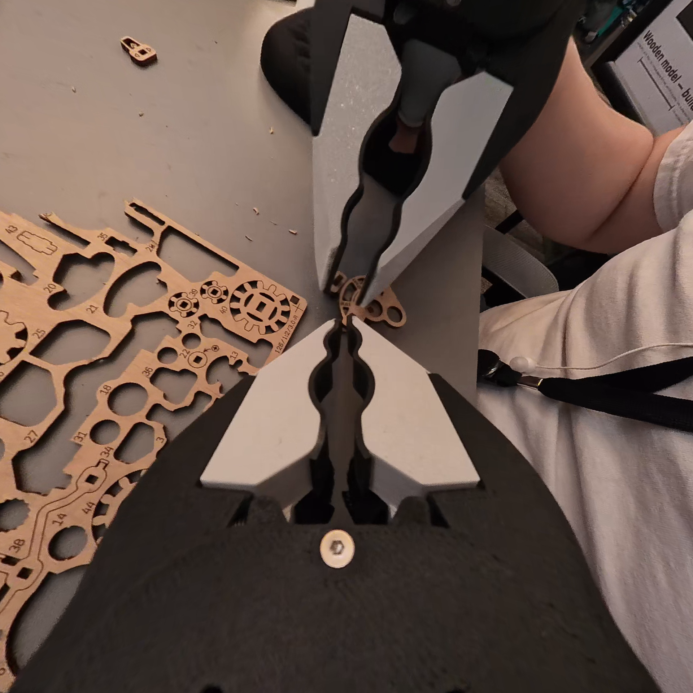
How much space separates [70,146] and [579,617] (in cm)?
24.0

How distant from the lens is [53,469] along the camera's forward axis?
105mm

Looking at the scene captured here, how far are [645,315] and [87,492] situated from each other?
29.2 cm

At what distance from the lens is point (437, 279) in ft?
0.701

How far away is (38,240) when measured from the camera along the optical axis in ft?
0.393

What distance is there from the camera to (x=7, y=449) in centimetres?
9.9

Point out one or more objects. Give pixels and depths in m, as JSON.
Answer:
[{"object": "grey tabletop", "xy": [157, 142], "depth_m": 0.159}, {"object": "white sign", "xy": [660, 71], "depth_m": 0.432}, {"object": "small wooden model assembly", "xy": [390, 309], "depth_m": 0.186}, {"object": "punched-out wooden parts sheet", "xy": [123, 337], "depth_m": 0.123}]

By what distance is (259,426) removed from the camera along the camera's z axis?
3.07 inches

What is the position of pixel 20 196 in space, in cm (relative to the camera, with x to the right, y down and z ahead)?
(-14.2, -6.5, 12.6)

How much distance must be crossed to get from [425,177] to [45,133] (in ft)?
0.588

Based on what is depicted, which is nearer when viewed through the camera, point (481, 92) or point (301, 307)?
point (481, 92)

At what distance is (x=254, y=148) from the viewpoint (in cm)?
18.4

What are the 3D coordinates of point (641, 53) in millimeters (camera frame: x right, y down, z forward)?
(454, -452, 448)

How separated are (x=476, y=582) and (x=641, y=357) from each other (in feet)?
0.651

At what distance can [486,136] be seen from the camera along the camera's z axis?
0.379 feet

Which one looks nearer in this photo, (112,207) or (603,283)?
(112,207)

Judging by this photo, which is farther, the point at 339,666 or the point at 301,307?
the point at 301,307

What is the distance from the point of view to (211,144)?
172 millimetres
